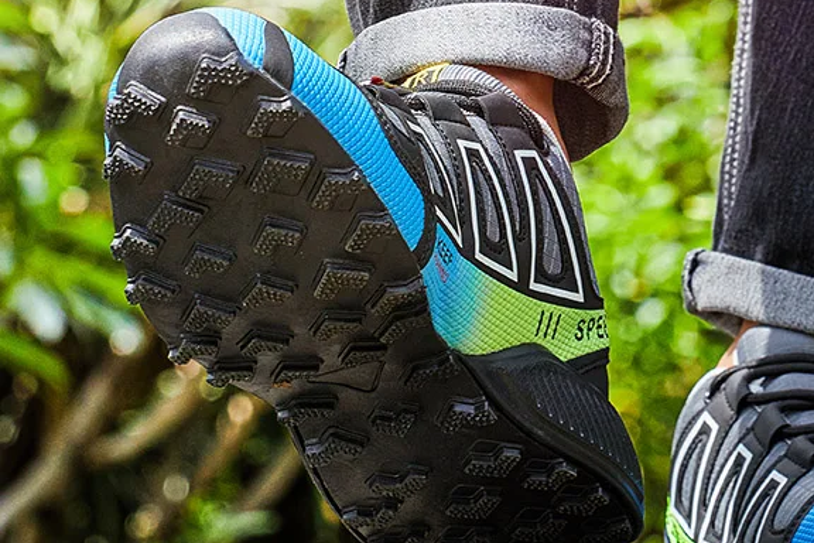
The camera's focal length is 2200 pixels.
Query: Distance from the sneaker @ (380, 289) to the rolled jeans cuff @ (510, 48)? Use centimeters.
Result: 14 cm
